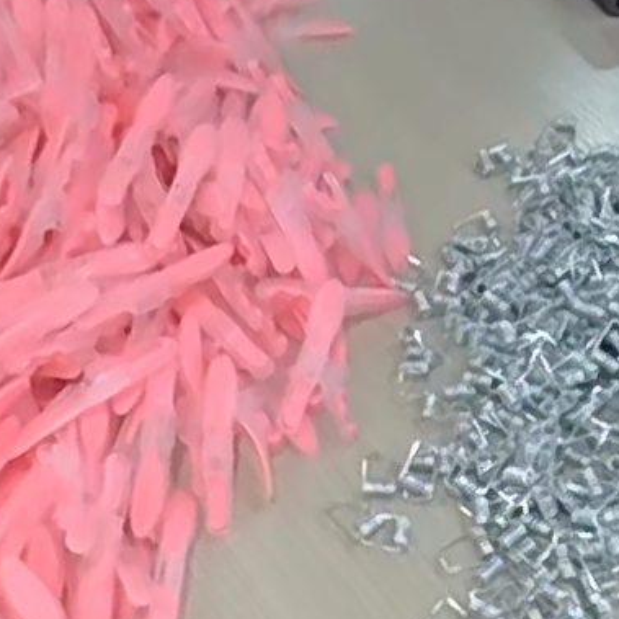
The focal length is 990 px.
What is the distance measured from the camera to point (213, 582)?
1.275ft

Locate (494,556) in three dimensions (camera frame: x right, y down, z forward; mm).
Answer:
(73, 98, 384)

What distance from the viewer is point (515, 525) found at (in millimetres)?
391

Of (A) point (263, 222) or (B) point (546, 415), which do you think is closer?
(B) point (546, 415)

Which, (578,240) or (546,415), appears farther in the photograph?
(578,240)

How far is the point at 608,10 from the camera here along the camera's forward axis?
648 millimetres

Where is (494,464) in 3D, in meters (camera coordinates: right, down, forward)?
(0.077, 0.065, 0.406)

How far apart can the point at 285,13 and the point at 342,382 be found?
29.7 cm

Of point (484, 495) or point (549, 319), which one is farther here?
point (549, 319)

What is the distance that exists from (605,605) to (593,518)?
37 mm

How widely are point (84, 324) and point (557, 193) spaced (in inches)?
9.89

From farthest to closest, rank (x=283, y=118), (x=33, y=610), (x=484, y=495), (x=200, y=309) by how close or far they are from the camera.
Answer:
(x=283, y=118) → (x=200, y=309) → (x=484, y=495) → (x=33, y=610)

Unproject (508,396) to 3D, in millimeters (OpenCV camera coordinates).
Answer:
(88, 38, 431)

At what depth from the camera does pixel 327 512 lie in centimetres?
40.9

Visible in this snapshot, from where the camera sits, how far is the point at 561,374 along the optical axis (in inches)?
17.07

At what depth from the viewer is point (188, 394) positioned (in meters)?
0.42

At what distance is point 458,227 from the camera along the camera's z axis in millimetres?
513

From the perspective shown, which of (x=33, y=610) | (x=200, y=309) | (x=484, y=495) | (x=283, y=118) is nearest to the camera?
(x=33, y=610)

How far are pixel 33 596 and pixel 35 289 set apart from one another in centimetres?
13.0

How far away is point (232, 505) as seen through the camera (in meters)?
0.41

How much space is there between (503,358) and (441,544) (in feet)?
0.31

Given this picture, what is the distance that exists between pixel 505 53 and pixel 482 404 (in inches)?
11.12

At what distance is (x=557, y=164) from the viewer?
538 millimetres
